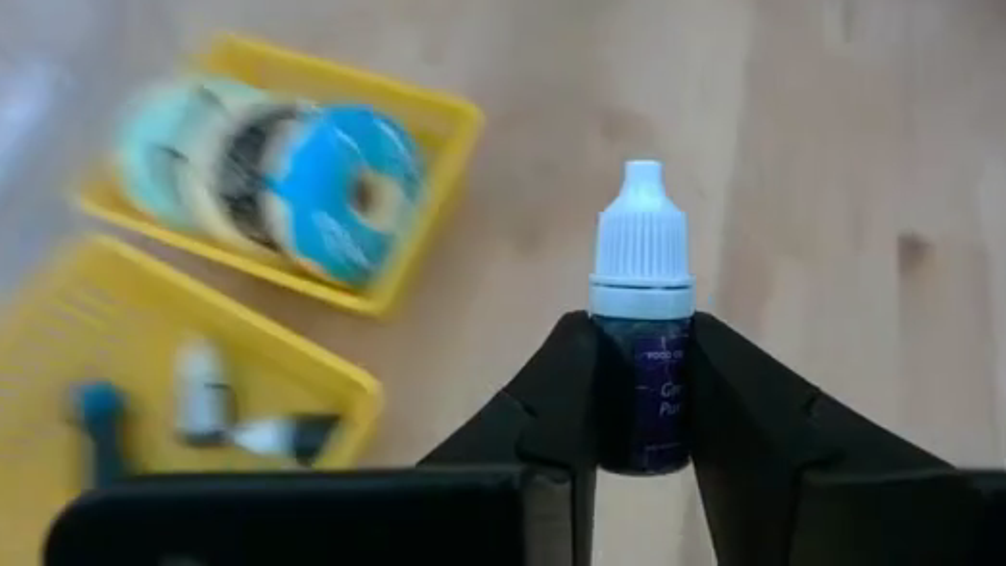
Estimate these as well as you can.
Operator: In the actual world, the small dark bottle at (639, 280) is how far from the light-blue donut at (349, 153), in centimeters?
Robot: The distance is about 20.5 cm.
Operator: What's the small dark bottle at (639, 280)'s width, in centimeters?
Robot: 1.5 cm
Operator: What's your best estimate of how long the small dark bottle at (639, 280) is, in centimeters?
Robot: About 5.2 cm, I think.
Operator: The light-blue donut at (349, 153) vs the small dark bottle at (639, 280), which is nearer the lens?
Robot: The small dark bottle, by the look of it.
